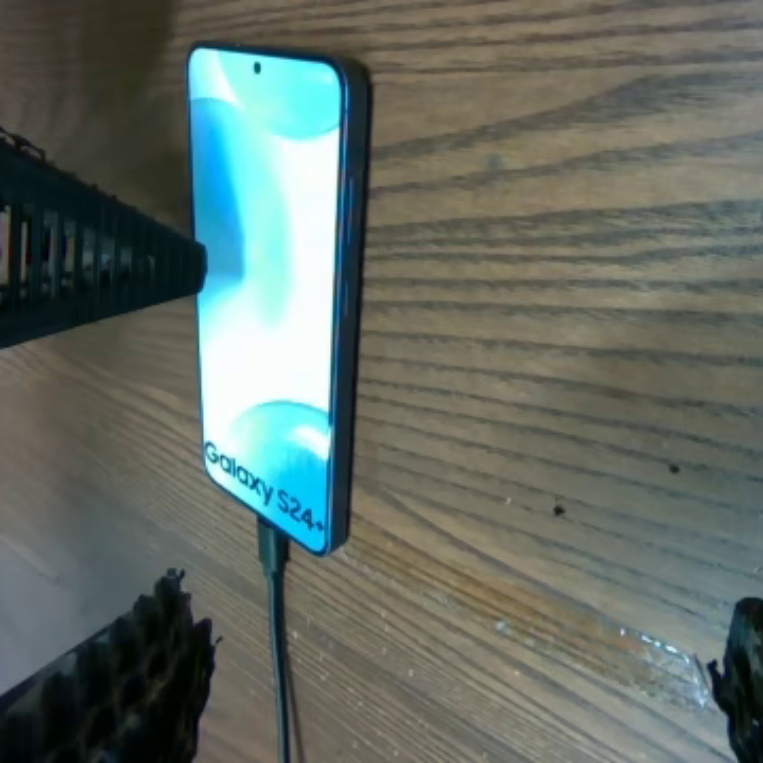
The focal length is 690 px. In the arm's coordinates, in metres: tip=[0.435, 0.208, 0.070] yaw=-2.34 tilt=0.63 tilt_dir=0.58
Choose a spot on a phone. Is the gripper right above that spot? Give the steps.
Phone: pixel (278, 102)
Going straight down, the gripper lands at: (677, 452)
Gap right in the image ≈ -0.119 m
Gap up in the image ≈ 0.078 m
Image right, in the arm's axes = (cos(yaw), sin(yaw)) = (cos(-2.34), sin(-2.34)) = (-0.696, -0.718)
Image up, in the arm's axes = (-sin(yaw), cos(yaw)) = (0.718, -0.696)
Move = gap right * image right + gap up * image up = -0.119 * (-0.696, -0.718) + 0.078 * (0.718, -0.696) = (0.139, 0.031) m
New position = tip + move = (0.435, 0.208) + (0.139, 0.031) = (0.574, 0.239) m
Distance to move = sqrt(0.139^2 + 0.031^2) = 0.142 m
Lined up (within 0.02 m)? 0.142 >= 0.02, so no
